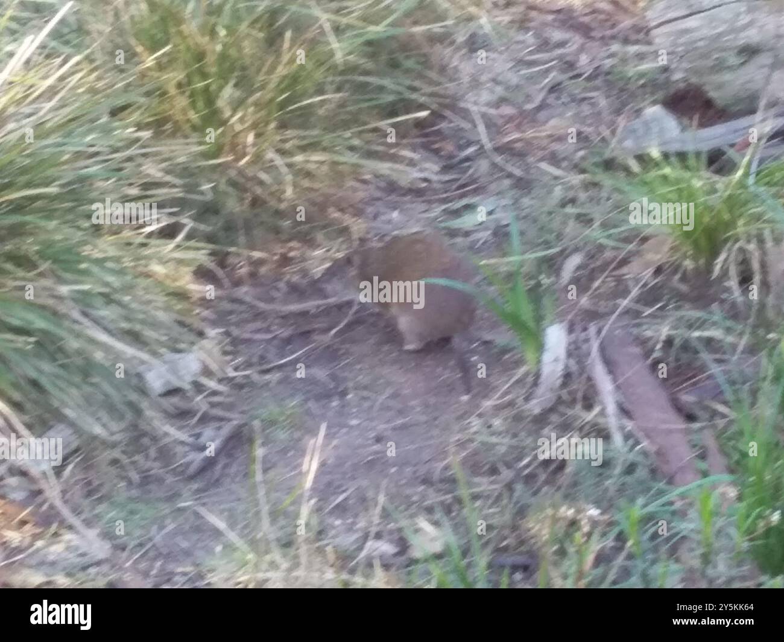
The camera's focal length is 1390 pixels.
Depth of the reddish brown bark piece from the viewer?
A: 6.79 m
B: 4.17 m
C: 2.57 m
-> C
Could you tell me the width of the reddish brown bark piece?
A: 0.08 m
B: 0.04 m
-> A
